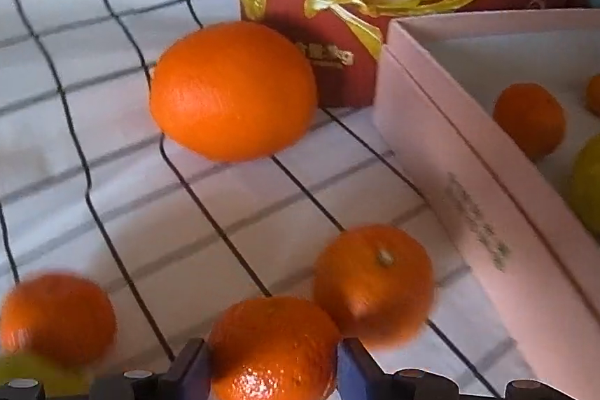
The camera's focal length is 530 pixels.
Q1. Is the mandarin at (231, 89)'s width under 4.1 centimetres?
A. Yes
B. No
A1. B.

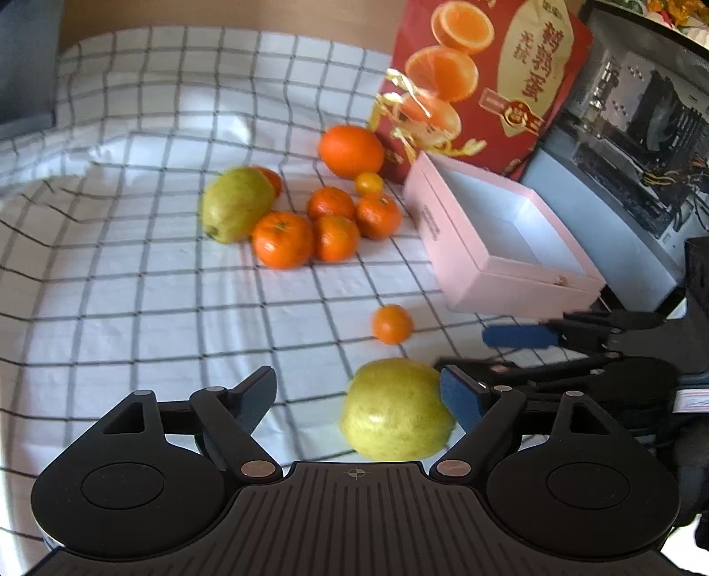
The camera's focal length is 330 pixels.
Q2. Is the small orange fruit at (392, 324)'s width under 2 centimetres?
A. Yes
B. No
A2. B.

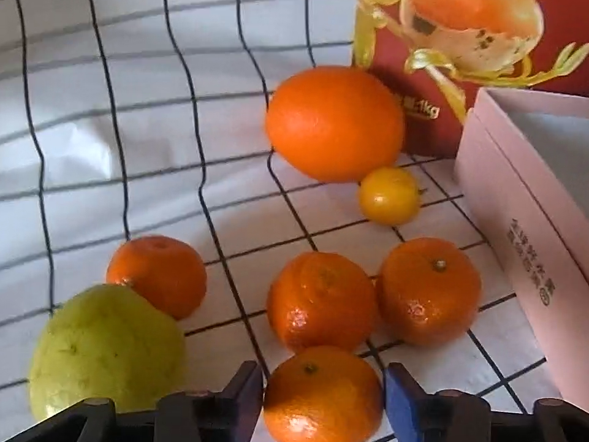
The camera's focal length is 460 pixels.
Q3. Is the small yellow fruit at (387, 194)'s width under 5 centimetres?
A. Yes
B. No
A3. A.

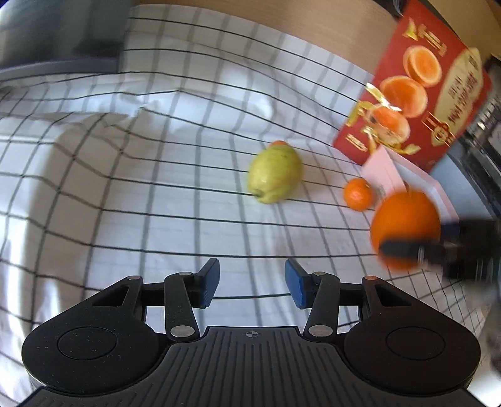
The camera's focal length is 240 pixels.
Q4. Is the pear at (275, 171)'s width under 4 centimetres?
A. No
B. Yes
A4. A.

